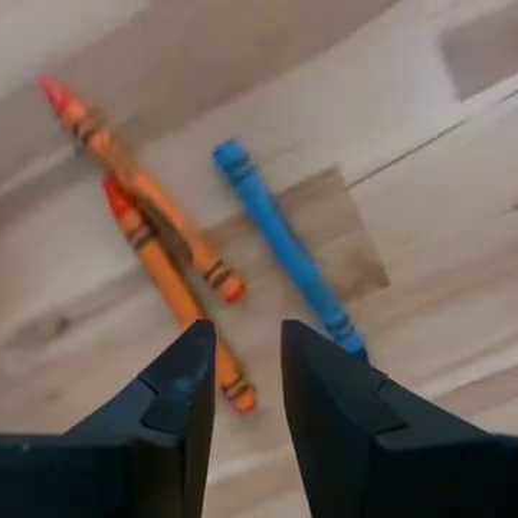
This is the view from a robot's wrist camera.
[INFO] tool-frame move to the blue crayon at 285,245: right 1.4 centimetres / up 1.0 centimetres / forward 4.4 centimetres
